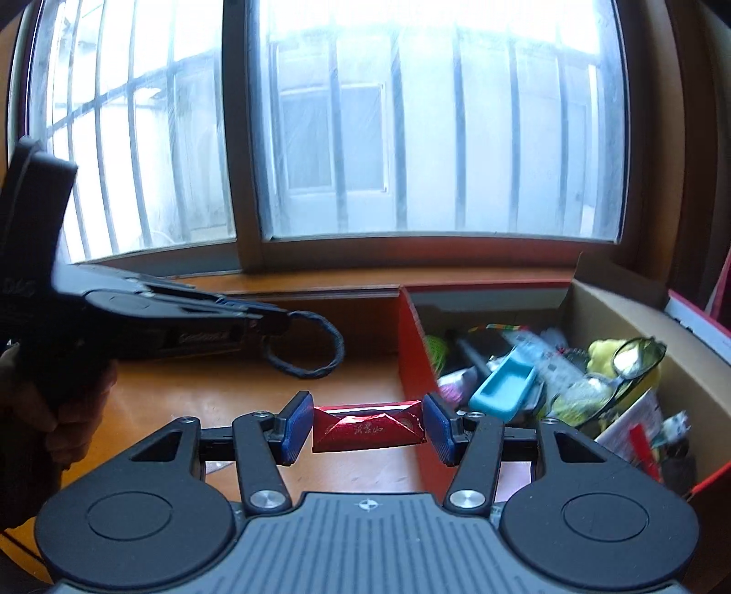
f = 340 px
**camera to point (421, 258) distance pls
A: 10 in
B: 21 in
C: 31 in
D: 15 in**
B

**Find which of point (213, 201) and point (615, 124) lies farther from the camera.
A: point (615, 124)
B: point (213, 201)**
B

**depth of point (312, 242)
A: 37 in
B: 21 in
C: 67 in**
B

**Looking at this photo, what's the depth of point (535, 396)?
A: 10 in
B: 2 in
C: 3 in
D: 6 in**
A

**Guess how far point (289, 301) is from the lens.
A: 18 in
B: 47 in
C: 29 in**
A

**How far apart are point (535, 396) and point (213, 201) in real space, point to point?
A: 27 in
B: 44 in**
A

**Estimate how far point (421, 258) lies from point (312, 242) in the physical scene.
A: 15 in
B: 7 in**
B

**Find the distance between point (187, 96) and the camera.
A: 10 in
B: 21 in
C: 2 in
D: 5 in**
B

